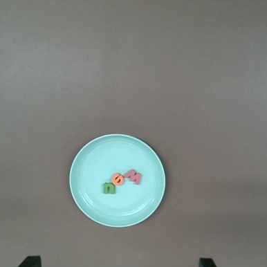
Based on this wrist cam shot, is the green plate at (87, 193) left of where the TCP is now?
Yes
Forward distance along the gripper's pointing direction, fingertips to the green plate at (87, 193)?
Roughly 413 mm
